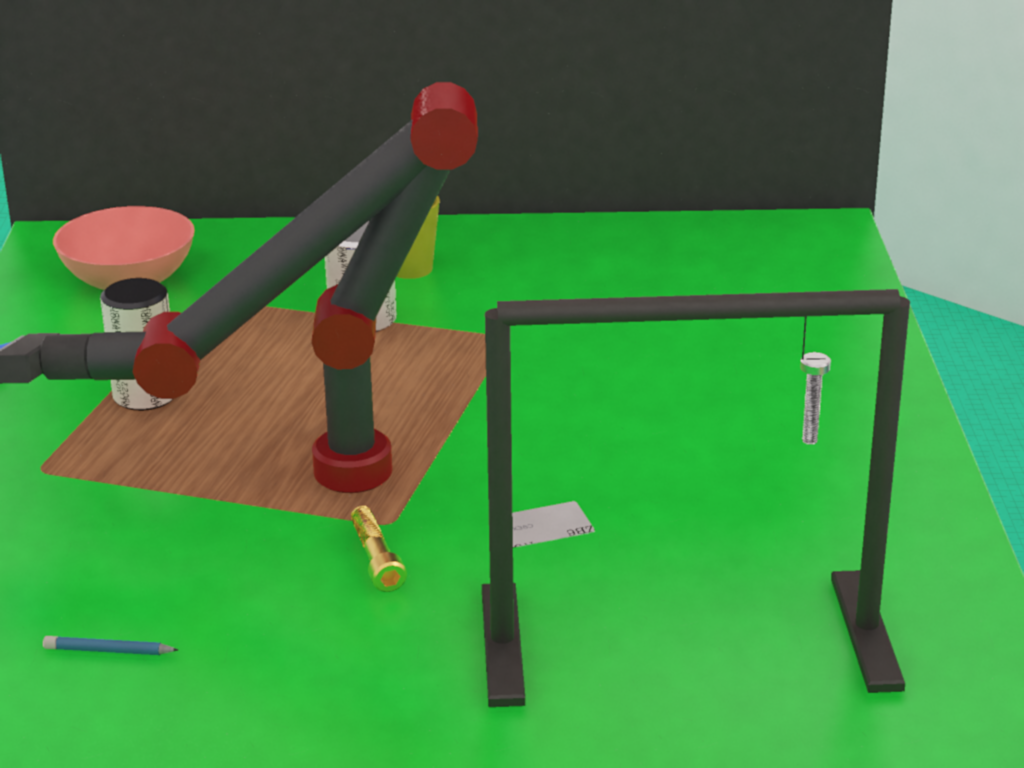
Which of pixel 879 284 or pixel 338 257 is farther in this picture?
pixel 879 284

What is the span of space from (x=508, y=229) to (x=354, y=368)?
23.95 inches

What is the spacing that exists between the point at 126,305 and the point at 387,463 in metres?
0.312

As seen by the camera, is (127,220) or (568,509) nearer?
(568,509)

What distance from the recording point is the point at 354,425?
1.853 metres

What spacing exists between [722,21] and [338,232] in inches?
30.49

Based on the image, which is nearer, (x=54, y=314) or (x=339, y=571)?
(x=339, y=571)

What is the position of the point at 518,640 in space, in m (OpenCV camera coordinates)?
(0.005, 0.213, 1.651)

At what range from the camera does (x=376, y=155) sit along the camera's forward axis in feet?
5.676

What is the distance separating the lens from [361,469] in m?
1.859

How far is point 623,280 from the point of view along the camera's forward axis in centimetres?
226.7

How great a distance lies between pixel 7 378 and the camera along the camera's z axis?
70.08 inches

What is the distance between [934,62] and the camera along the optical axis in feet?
13.109

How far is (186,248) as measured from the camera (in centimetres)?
224.0

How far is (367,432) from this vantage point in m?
1.866

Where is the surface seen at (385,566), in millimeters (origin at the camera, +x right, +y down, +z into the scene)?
(-110, 158, 1718)

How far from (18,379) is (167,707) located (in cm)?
36.1
